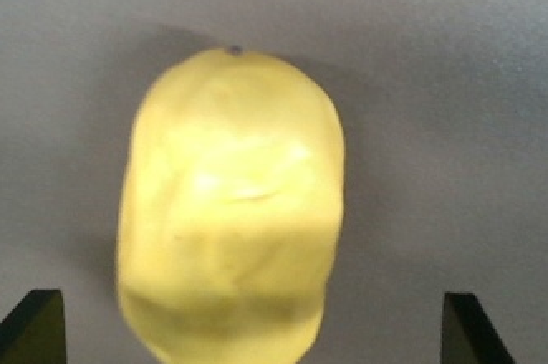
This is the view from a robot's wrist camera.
How should the TCP move, along its own three axes, to reach the yellow potato at <229, 225> in m? Just the number. Positive means left and up and forward.
Answer: [+0.004, +0.036, -0.024]
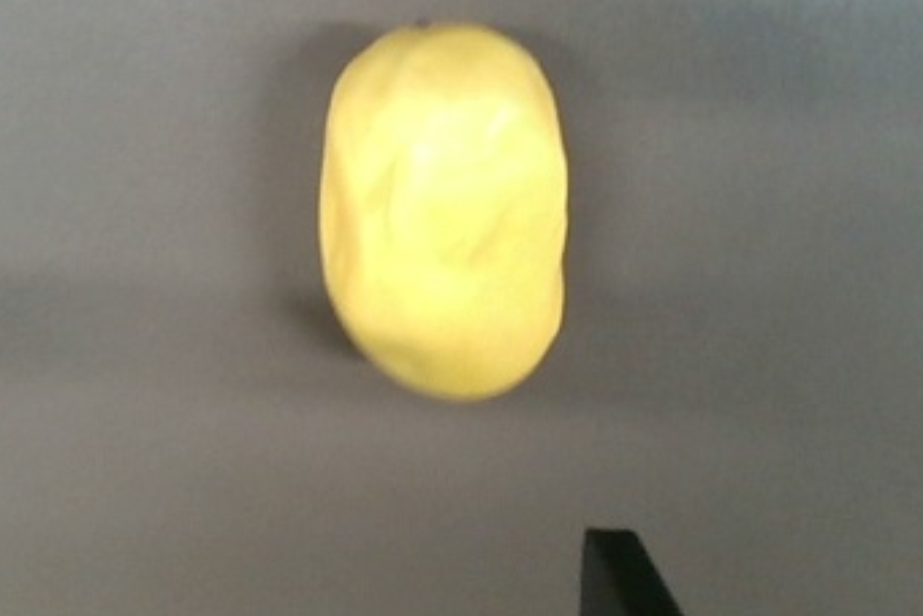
How should the TCP move, along its own three axes, to reach the yellow potato at <443, 180> in m? Just the number. Use signs: + is left and up and forward.
Answer: [-0.032, +0.061, +0.057]
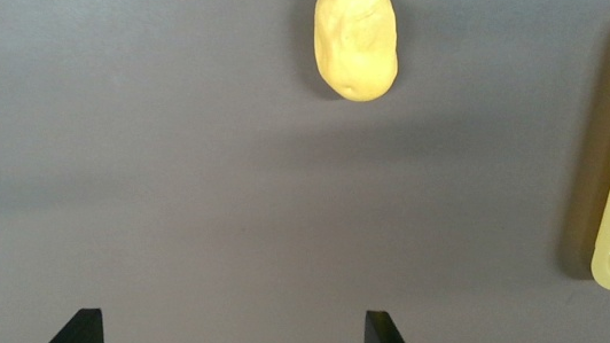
How should the TCP move, along its own three axes, to reach the yellow potato at <354, 14> in m? Just the number. Positive means left and up and forward.
Answer: [-0.071, +0.154, +0.145]
